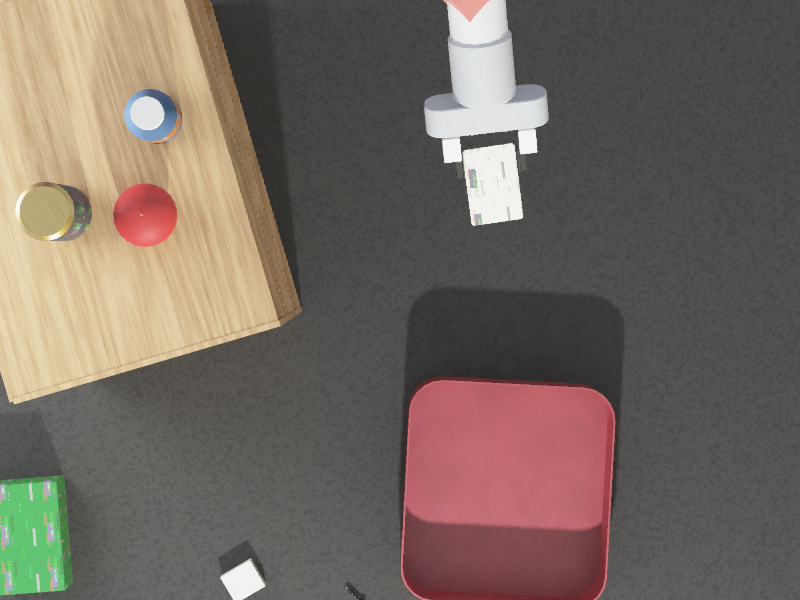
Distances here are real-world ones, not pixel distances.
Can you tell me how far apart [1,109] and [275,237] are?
23.09 inches

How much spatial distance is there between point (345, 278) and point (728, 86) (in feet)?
1.66

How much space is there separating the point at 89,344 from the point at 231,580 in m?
0.60

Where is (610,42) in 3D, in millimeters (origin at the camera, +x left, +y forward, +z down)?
(-248, 2804, -303)

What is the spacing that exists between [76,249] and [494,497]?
0.74 meters

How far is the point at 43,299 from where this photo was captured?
89.77 inches

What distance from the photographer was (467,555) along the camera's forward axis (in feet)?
9.23

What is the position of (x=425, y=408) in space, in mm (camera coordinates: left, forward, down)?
(-30, 2810, 128)

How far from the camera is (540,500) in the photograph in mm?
2813

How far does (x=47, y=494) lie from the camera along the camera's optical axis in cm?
275.0

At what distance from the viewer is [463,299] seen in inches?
110.64

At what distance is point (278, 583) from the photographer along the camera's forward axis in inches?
110.93

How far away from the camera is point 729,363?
2.81m

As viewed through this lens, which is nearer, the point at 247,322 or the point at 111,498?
the point at 247,322

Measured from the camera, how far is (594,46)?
280.4cm
